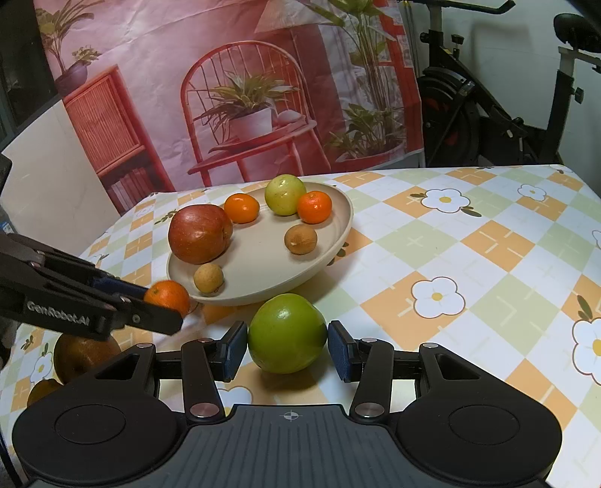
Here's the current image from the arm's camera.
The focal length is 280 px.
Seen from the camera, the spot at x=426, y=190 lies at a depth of 29.3 cm.
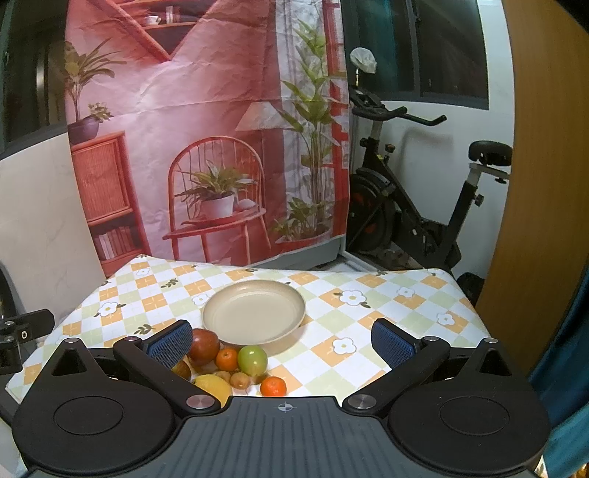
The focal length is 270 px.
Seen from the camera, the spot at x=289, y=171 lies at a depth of 121.1 cm.
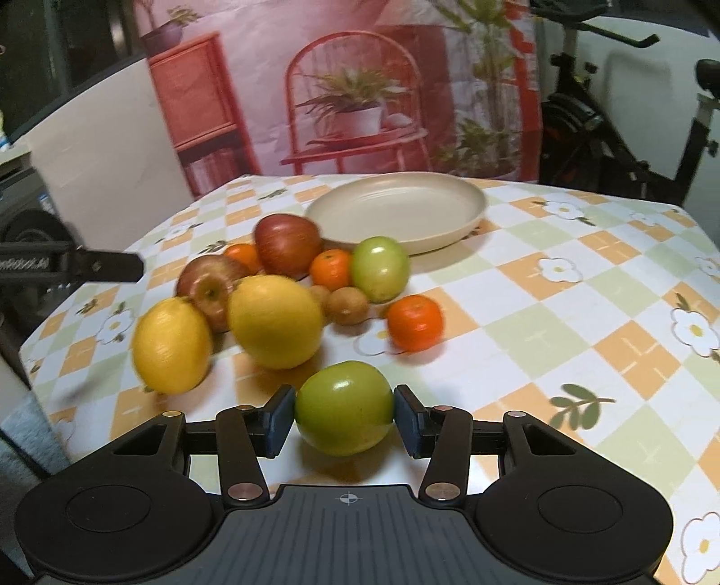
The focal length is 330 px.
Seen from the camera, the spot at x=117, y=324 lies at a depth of 31.5 cm.
